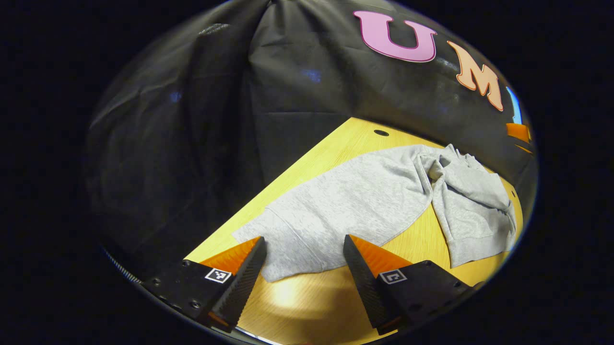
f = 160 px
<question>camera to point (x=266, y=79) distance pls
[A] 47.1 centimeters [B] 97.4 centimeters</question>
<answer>[A] 47.1 centimeters</answer>
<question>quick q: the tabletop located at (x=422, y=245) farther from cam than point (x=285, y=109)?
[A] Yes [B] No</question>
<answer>[B] No</answer>
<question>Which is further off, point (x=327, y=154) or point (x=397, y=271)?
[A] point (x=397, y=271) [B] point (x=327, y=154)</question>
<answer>[B] point (x=327, y=154)</answer>
